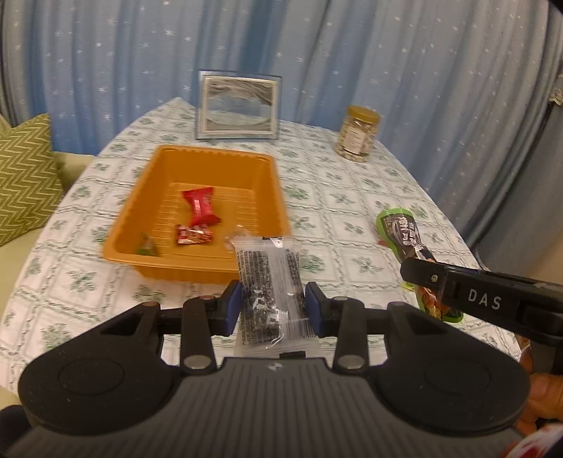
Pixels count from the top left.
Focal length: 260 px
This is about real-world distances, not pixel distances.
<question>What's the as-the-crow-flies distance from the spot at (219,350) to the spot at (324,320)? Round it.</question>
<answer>about 8 in</answer>
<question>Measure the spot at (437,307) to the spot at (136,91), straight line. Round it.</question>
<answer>about 40 in</answer>
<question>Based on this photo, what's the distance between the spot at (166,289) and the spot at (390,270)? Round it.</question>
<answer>about 13 in</answer>
